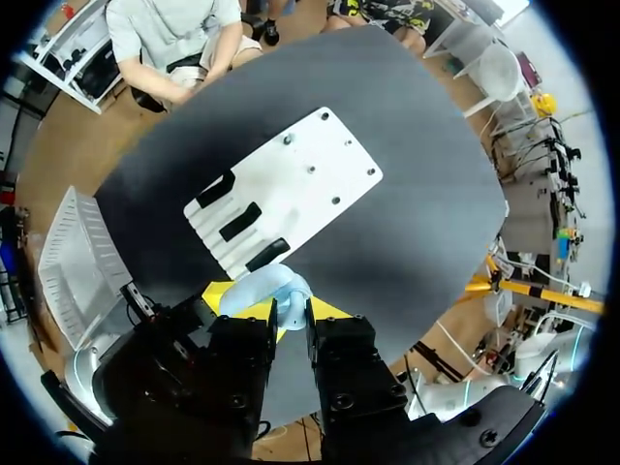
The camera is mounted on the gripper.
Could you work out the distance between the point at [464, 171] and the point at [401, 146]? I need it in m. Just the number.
0.195

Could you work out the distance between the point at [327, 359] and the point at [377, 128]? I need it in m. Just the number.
0.376

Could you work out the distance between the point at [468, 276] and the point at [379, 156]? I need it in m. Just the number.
0.356

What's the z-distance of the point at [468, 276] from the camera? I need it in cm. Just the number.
35.2

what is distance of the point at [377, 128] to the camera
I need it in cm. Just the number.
33.0

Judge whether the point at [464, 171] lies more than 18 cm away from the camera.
yes

